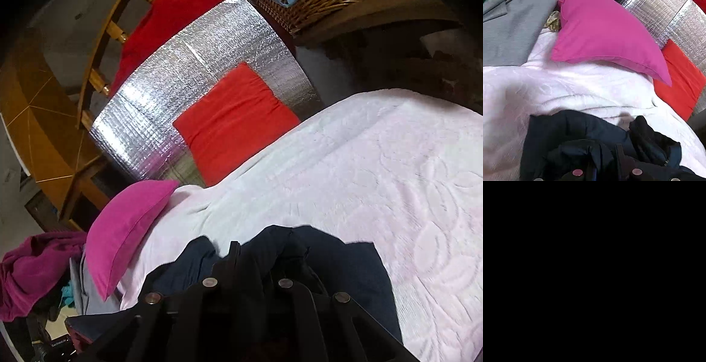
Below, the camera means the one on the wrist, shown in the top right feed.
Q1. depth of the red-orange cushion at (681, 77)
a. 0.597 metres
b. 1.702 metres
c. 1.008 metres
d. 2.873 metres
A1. a

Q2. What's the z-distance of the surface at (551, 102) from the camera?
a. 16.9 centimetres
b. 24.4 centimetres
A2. b

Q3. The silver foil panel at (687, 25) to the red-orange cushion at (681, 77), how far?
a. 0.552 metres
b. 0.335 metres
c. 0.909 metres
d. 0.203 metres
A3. b

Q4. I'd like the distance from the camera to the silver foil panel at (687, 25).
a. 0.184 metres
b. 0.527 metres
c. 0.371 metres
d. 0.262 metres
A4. b

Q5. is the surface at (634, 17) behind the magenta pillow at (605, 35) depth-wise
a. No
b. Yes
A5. b

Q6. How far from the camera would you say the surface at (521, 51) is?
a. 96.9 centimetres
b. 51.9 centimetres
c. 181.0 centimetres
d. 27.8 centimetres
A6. d

